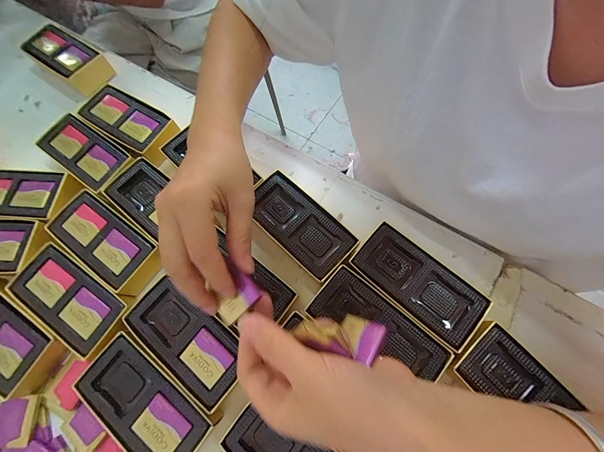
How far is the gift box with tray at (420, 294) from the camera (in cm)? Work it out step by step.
Edge pixels: (367, 239), (476, 328)
Real size ≈ 13.1 cm
Size in the image = √((476 - 367)² + (328 - 239)²) = 141 px
Focal length ≈ 270 px
Distance = focal length · real size / size in the image = 270 · 13.1 / 141 = 25.1 cm
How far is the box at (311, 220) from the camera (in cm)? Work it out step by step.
Edge pixels: (257, 186), (341, 262)
Real size ≈ 11.6 cm
Size in the image = √((341 - 257)² + (262 - 186)²) = 113 px
Distance = focal length · real size / size in the image = 270 · 11.6 / 113 = 27.7 cm
